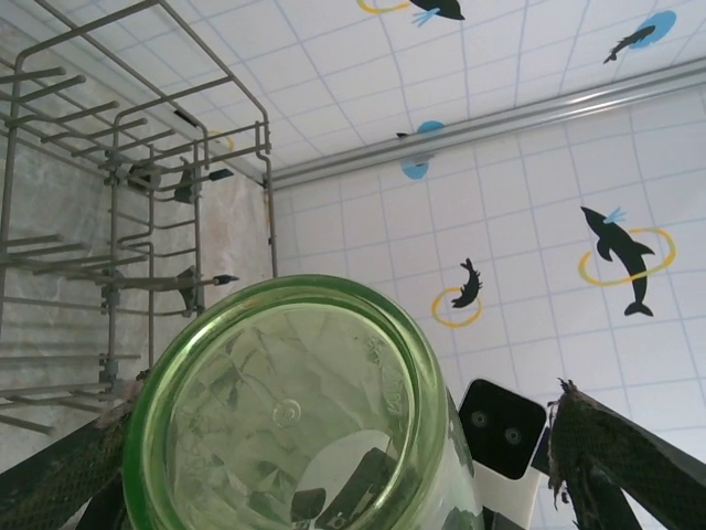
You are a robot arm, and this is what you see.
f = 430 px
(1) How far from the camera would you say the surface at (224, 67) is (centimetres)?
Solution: 35.3
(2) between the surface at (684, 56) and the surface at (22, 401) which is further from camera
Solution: surface at (684, 56)
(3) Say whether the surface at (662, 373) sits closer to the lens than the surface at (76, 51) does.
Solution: no
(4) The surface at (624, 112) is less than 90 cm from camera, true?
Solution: yes
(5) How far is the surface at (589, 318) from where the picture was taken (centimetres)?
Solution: 66.5
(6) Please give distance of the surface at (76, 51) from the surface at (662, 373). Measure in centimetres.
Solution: 84.7
